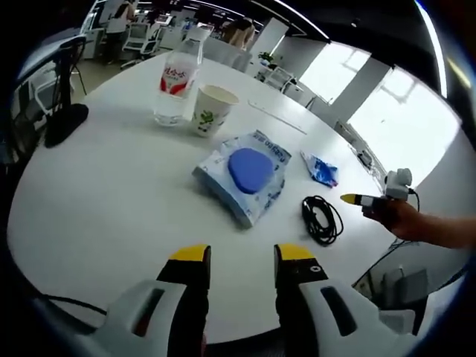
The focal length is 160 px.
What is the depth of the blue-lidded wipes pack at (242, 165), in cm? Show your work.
Actual size ≈ 12.4 cm
Edges: (221, 144), (275, 198)
Size in the image = √((275 - 221)² + (198 - 144)²) = 76 px
Depth = focal length × actual size / size in the image = 160 × 12.4 / 76 = 26.1 cm
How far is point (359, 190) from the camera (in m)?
0.59
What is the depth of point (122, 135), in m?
0.18
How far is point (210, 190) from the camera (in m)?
0.21
